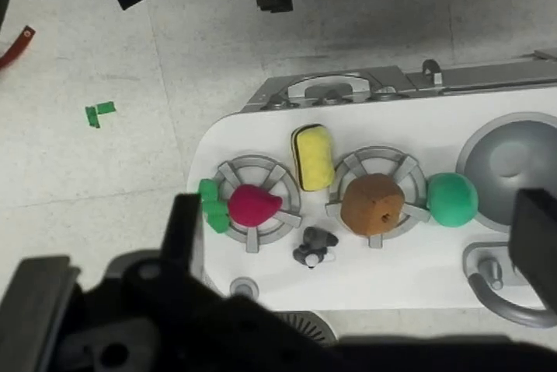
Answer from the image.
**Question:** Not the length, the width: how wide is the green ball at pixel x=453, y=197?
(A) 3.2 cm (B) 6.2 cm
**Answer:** B

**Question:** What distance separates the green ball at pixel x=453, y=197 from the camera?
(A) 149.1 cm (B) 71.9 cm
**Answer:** B

